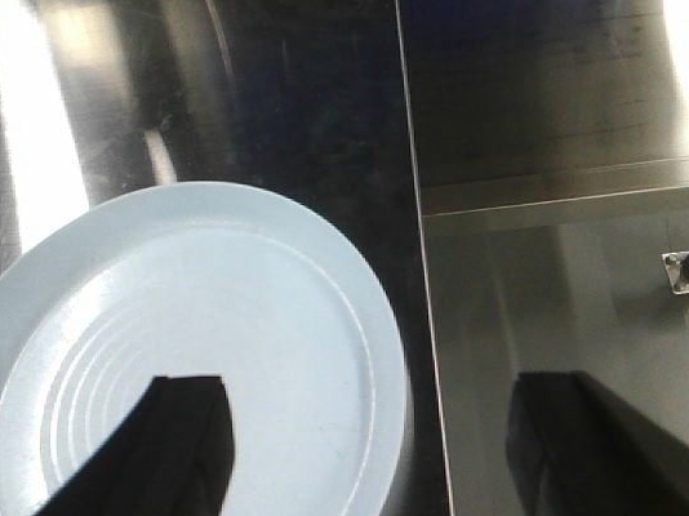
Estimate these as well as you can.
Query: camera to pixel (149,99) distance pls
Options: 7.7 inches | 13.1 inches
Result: 13.1 inches
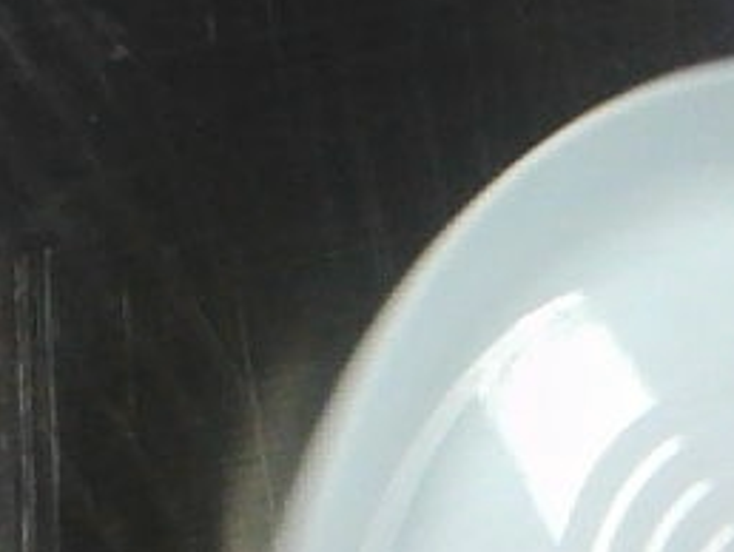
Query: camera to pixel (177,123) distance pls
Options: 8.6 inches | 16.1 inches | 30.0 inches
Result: 8.6 inches
